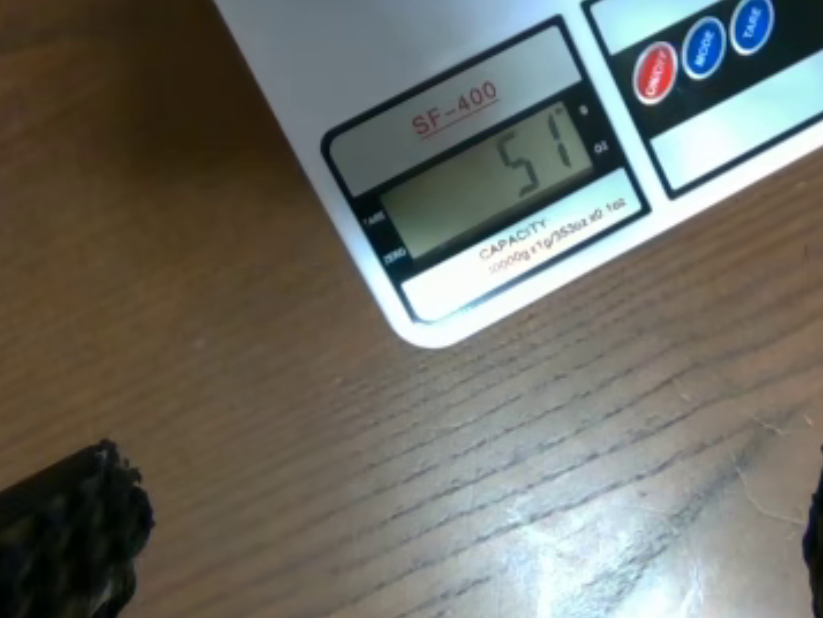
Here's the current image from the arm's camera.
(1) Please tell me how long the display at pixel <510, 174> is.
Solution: Approx. 2.0 inches
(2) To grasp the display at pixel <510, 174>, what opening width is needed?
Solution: Approx. 0.7 inches
